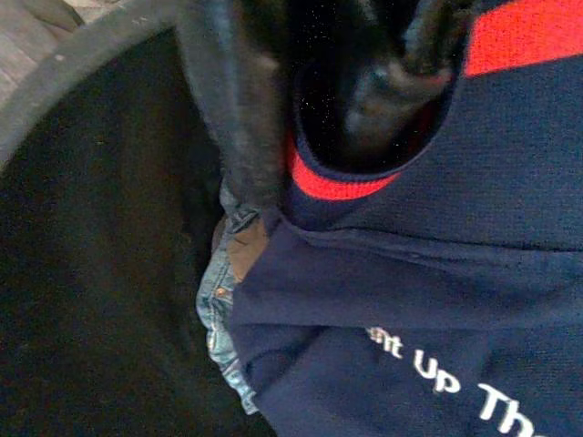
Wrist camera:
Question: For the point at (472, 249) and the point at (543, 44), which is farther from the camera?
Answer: the point at (472, 249)

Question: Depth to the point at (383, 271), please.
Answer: 0.121 metres

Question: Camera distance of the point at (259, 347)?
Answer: 0.174 metres

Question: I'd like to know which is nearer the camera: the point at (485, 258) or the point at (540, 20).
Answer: the point at (540, 20)

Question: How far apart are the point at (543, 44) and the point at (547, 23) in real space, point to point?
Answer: 0.003 metres

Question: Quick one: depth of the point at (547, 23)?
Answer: 0.067 metres

